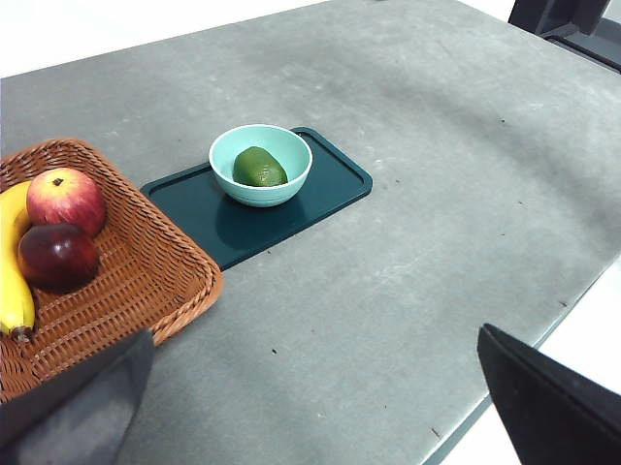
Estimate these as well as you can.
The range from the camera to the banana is 15 in.
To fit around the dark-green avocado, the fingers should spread 2 in.
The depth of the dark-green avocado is 21 in.
